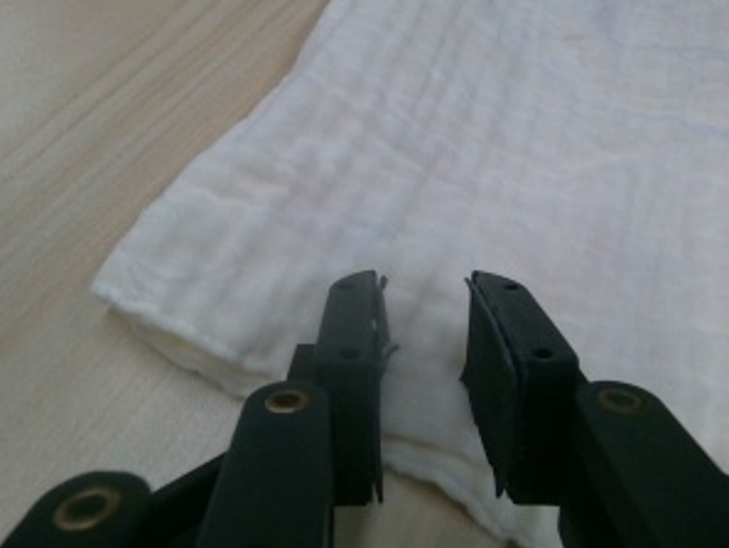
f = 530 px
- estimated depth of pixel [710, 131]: 16.6 cm
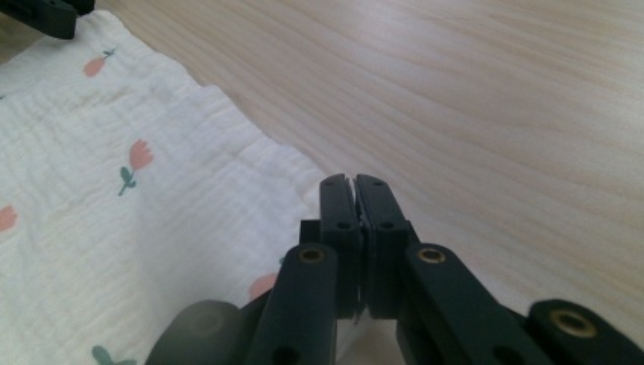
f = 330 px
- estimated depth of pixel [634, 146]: 12.9 cm
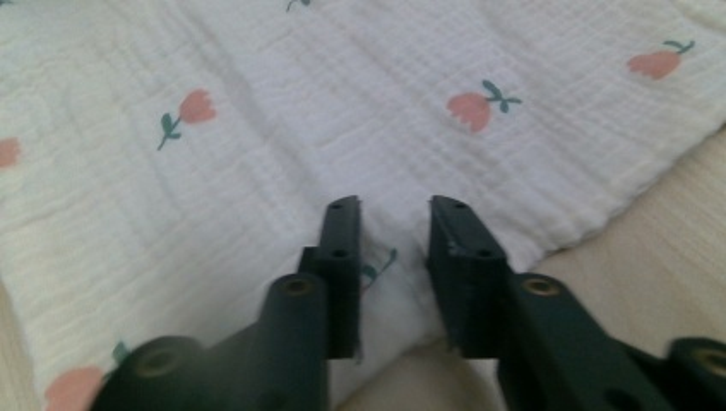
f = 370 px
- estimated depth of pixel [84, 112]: 14.4 cm
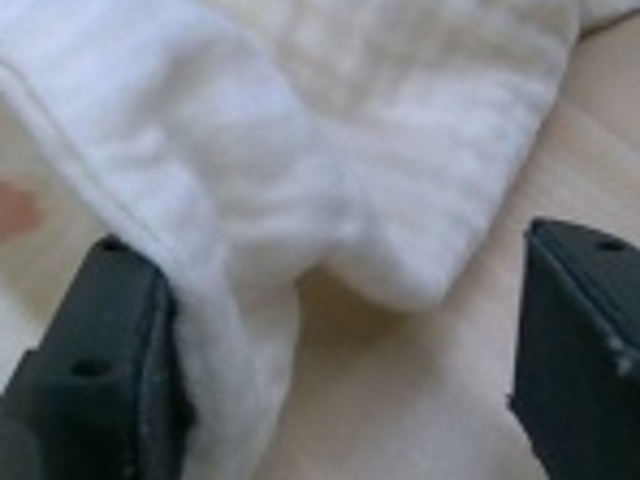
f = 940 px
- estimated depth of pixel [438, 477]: 12.7 cm
